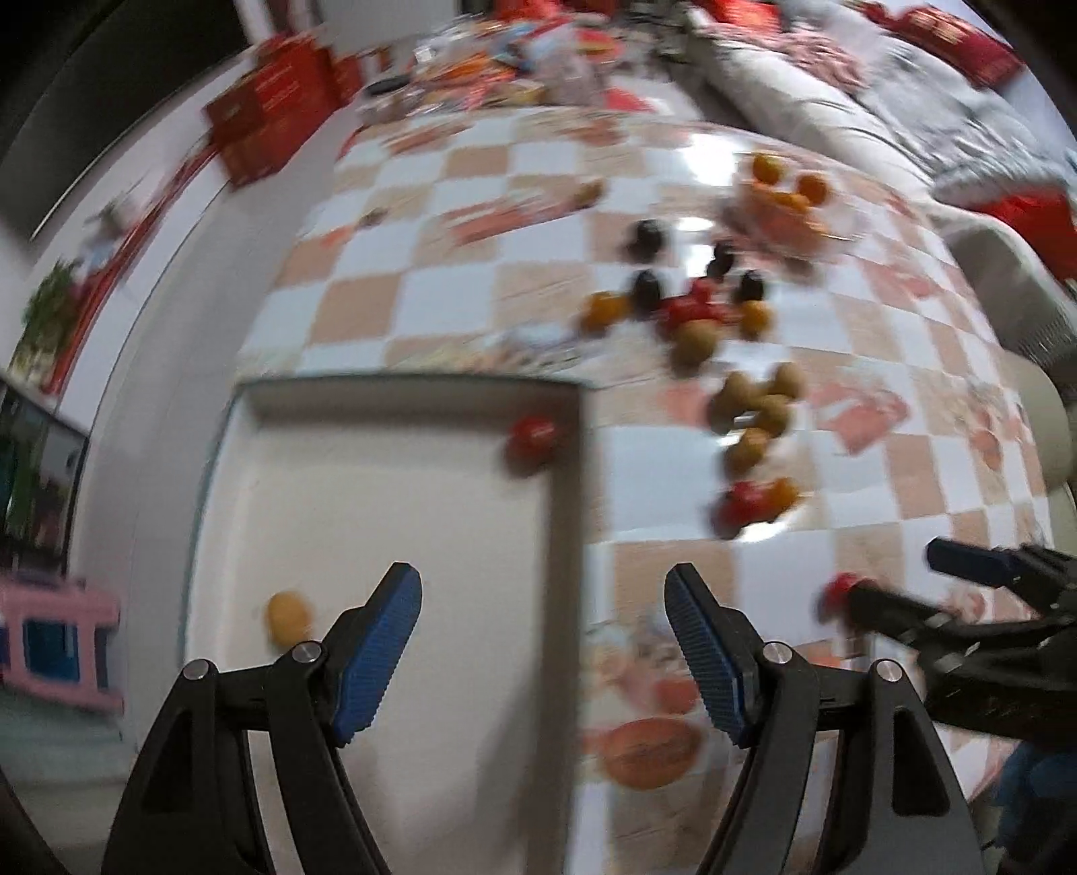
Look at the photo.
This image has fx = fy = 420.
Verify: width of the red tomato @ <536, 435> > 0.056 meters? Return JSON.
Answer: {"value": false}
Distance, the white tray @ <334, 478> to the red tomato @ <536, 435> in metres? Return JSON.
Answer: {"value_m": 0.117}
